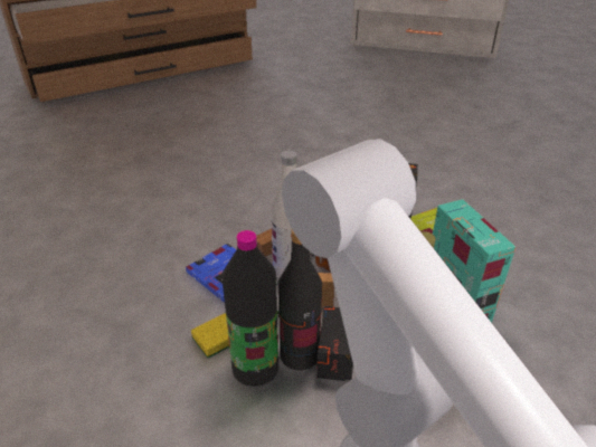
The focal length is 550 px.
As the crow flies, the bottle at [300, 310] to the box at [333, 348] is 0.105 metres.
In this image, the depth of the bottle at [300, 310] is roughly 0.924 metres.
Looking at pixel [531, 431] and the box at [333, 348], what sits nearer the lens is pixel [531, 431].
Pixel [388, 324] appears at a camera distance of 0.663 metres.
